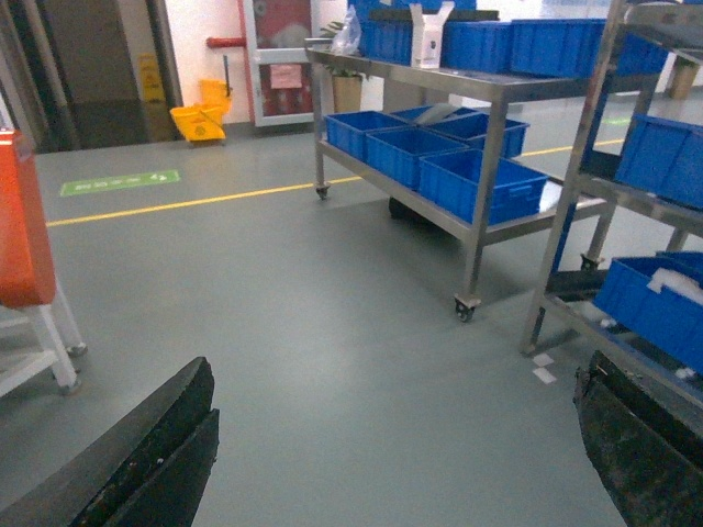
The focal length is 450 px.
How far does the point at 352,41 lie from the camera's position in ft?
7.161

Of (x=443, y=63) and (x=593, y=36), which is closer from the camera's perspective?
(x=593, y=36)

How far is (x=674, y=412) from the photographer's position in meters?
0.075

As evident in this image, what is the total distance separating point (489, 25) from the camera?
1655 millimetres

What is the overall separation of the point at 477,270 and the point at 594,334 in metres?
0.480

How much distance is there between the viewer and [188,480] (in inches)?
3.33

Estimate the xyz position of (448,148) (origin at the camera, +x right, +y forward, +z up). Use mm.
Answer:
(424, 2181, 611)

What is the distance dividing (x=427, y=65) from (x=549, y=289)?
1054 mm

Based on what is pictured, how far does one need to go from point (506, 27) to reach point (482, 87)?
15.89 inches

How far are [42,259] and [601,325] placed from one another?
62.15 inches

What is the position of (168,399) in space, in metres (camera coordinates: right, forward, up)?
(-0.037, 0.084, -0.024)

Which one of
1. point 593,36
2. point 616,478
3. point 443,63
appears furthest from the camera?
point 443,63

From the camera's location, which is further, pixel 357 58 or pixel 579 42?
pixel 357 58

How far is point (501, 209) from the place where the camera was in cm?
161.4

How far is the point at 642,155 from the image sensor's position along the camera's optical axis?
1140 millimetres

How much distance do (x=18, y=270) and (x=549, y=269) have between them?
145.7 cm

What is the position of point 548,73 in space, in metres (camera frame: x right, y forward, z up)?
(0.644, 1.532, 0.693)

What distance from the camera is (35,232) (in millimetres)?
1119

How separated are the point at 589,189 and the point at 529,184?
436 mm

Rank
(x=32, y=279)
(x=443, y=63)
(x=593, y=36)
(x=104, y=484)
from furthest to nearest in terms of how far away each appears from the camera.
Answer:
(x=443, y=63) > (x=593, y=36) > (x=32, y=279) > (x=104, y=484)

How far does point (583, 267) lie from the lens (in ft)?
6.979

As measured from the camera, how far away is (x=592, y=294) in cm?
159.1

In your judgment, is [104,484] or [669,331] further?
[669,331]
